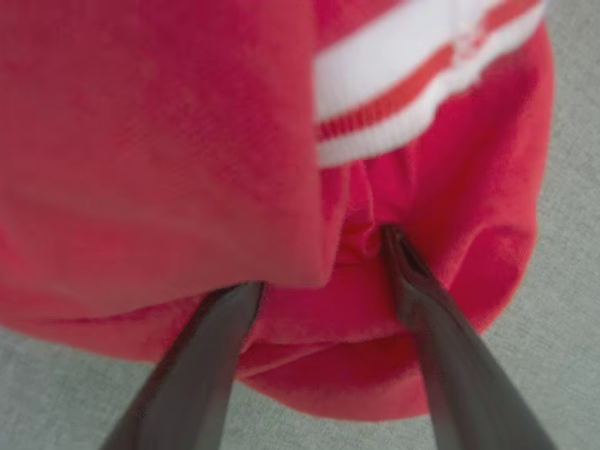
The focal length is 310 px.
please estimate depth for the surface at (553, 340)
I need it in millimeters. Leave out the unit.

120

Kindly provide the distance between the surface at (553, 340) and the surface at (542, 407). I need it in millimeters. Leave out the unit.

32

which is nearer, the surface at (542, 407) or the surface at (110, 382)

surface at (110, 382)

What's the distance to the surface at (364, 434) from the camera position? I need it in millimeters. Leave out the unit.

118

